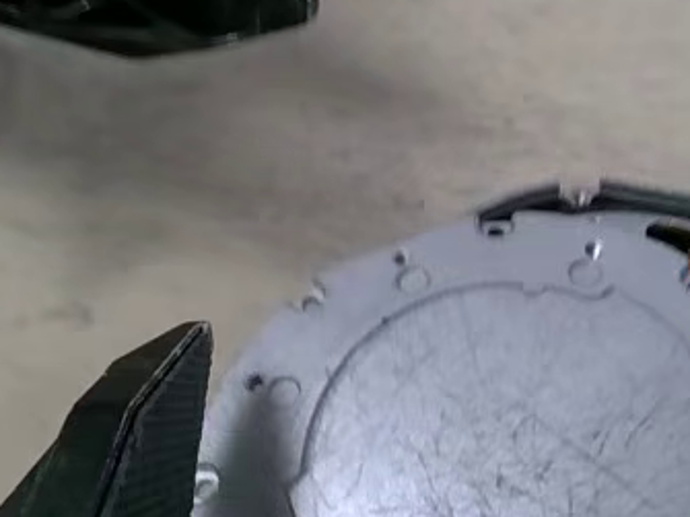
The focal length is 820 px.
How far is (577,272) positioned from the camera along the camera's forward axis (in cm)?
11.2

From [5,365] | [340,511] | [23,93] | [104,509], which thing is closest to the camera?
[104,509]

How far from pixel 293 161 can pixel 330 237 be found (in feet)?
0.089

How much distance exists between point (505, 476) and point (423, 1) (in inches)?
6.61

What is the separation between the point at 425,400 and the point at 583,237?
0.035 metres

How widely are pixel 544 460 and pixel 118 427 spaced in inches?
1.97

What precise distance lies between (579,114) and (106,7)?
0.113 metres

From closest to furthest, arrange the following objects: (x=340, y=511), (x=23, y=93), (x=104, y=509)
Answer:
(x=104, y=509) → (x=340, y=511) → (x=23, y=93)

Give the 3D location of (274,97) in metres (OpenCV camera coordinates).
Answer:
(-0.017, -0.041, 0.204)

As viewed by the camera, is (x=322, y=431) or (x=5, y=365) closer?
(x=322, y=431)

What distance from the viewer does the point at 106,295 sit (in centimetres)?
16.4

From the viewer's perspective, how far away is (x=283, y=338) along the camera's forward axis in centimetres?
11.3

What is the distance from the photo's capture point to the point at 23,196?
0.188 meters

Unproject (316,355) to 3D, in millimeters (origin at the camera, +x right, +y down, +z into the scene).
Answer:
(-4, 13, 110)

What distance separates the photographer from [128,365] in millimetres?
94

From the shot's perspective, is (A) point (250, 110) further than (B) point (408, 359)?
Yes

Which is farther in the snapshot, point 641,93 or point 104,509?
point 641,93

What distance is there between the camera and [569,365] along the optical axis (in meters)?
0.104

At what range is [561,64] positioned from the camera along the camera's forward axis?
0.673 ft

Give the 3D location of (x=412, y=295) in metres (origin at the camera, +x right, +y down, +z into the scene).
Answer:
(0.010, 0.005, 0.113)

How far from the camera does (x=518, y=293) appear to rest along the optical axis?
0.111 meters

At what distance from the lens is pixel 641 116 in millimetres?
188

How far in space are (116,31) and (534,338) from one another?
0.083 metres
